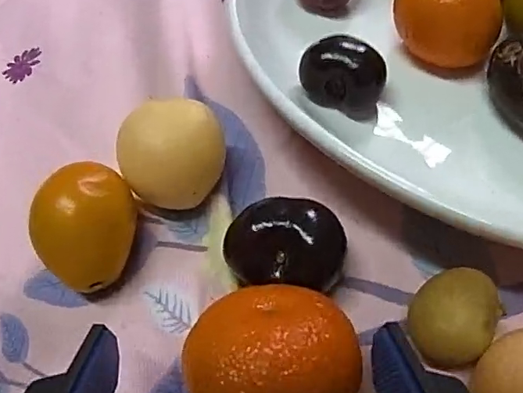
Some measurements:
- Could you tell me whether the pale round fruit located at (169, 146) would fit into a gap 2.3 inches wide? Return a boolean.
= true
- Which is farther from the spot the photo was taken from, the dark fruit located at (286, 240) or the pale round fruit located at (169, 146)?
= pale round fruit
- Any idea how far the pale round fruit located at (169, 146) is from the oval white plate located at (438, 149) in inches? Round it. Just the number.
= 4
